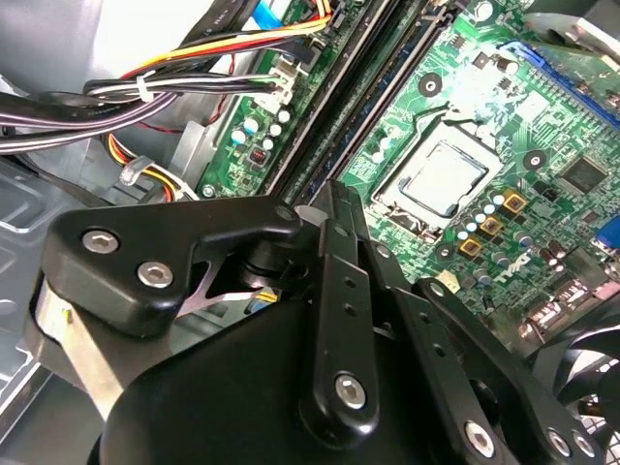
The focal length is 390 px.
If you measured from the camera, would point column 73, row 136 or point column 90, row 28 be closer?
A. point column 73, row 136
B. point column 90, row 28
A. point column 73, row 136
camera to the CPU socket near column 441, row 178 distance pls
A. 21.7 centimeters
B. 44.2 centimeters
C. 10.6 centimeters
A. 21.7 centimeters
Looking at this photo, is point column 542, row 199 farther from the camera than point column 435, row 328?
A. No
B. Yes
B. Yes
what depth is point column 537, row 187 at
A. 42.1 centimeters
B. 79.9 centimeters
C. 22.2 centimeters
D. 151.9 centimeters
C. 22.2 centimeters
